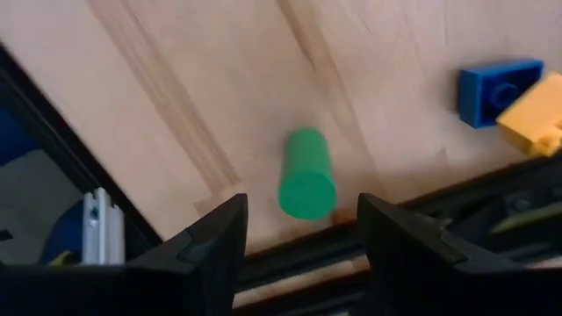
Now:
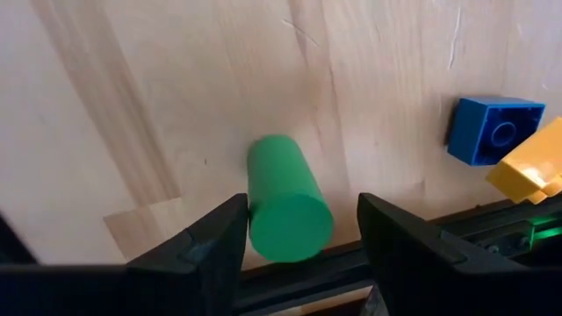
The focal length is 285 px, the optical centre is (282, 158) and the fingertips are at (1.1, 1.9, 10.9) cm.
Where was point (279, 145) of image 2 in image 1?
[301, 137]
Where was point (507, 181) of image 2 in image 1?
[512, 138]
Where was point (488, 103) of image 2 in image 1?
[481, 71]
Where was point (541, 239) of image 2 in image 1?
out of view
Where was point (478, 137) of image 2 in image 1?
[476, 103]
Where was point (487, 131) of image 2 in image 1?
[486, 96]
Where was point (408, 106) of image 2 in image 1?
[412, 85]
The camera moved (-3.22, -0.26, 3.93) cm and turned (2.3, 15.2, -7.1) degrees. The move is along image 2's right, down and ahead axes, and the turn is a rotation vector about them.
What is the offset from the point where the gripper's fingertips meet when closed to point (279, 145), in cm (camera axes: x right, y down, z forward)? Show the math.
Same point in image 1: (301, 137)
Lens distortion: small
Without the rotation = (301, 137) rotated by (-2.3, -15.2, 7.1) degrees = (227, 146)
Parallax in x = 227 − 279 = -52 px
Pixels from centre = 227 − 282 = -55 px
Depth = (focal length × move right − pixels from centre × move ahead) / parallax = (285 × (-3.22) − (-55) × 3.93) / (-52) = (-917.7 − (-216.15)) / (-52) = -701.55 / (-52) = 13.5 cm
Right of the camera = (x − centre x) × depth / focal length = (279 − 282) × 13.5 / 285 = -0.1 cm
Down from the camera = (y − centre y) × depth / focal length = (145 − 158) × 13.5 / 285 = -0.6 cm
Offset = (right, down, depth) − fingertips = (-0.1, -0.6, 13.5) − (1.1, 1.9, 10.9) = (-1.2, -2.5, 2.6) cm
Is that point where the fingertips would close? no
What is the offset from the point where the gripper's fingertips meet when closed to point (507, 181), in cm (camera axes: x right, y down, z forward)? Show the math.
Same point in image 1: (512, 138)
Lens distortion: small
Without the rotation = (512, 138) rotated by (-2.3, -15.2, 7.1) degrees = (407, 172)
Parallax in x = 407 − 507 = -100 px
Pixels from centre = 407 − 282 = 125 px
Depth = (focal length × move right − pixels from centre × move ahead) / parallax = (285 × (-3.22) − 125 × 3.93) / (-100) = (-917.7 − 491.25) / (-100) = -1408.95 / (-100) = 14.1 cm
Right of the camera ≈ 11.3 cm
Down from the camera ≈ 1.1 cm
Offset = (right, down, depth) − fingertips = (11.3, 1.1, 14.1) − (1.1, 1.9, 10.9) = (10.2, -0.8, 3.2) cm
Is that point where the fingertips would close? no
